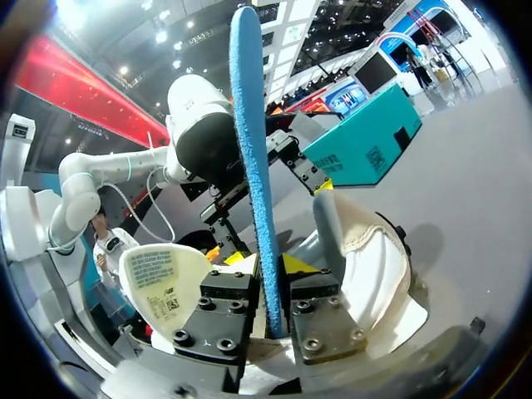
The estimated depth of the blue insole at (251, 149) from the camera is 7.9 centimeters.
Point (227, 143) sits 15.4 centimeters from the camera.
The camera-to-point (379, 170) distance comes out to 31.2 centimeters.
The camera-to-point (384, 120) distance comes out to 31.4 centimeters.
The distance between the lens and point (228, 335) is 4.6 centimeters.
